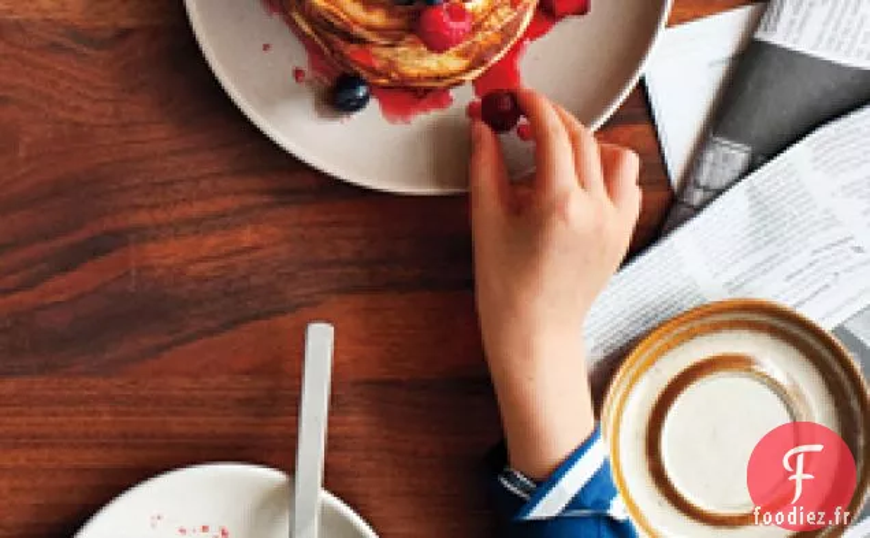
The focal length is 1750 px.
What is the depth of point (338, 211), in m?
1.058
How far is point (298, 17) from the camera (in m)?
1.032
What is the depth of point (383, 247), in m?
1.060
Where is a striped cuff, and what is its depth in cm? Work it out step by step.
Pixel: (569, 488)
Edge pixels: (512, 494), (612, 479)
Size in pixels = √((612 - 512)² + (494 - 479)²) = 101 px
Actual size ≈ 6.0 cm
Depth = focal length × actual size / size in pixels = 1750 × 6.0 / 101 = 104.0 cm
